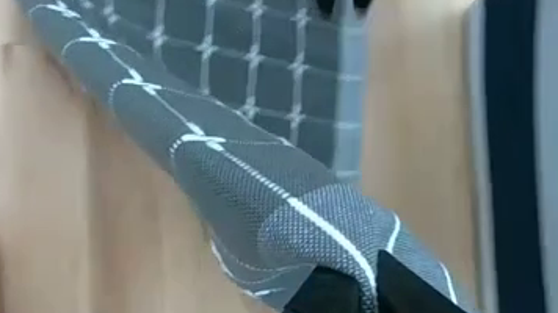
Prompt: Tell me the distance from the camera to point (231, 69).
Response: The distance between the lens and point (231, 69) is 12.5 in.

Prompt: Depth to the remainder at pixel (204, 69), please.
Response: The distance from the camera to the remainder at pixel (204, 69) comes out to 12.3 in.

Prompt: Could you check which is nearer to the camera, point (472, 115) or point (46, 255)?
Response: Looking at point (472, 115) and point (46, 255), the camera sits closer to point (46, 255).

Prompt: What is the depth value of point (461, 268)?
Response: Measured from the camera, point (461, 268) is 14.1 in away.

